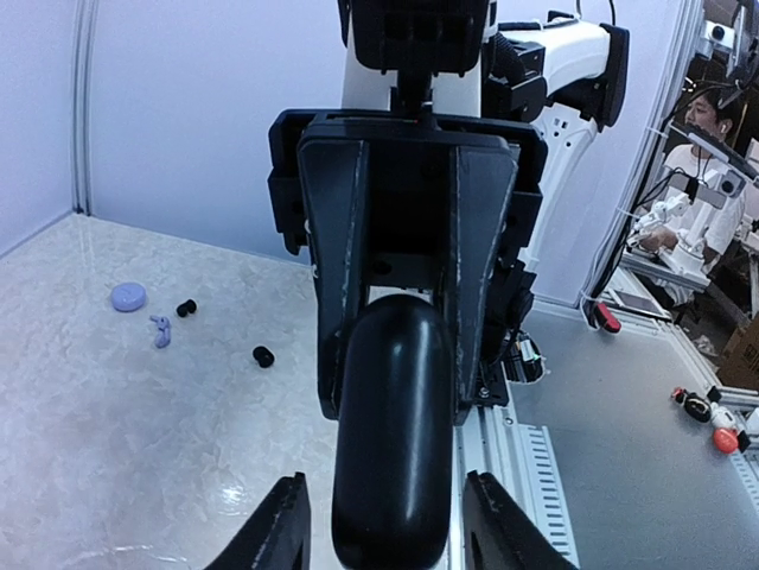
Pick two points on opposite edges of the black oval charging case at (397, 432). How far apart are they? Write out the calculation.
Real span ≈ 2.4 cm
Endpoints: (338, 431), (452, 433)
Apparent span = √((452 - 338)² + (433 - 431)²) = 114 px
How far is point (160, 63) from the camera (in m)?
0.59
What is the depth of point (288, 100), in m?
0.61
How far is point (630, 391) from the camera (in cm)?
54.6
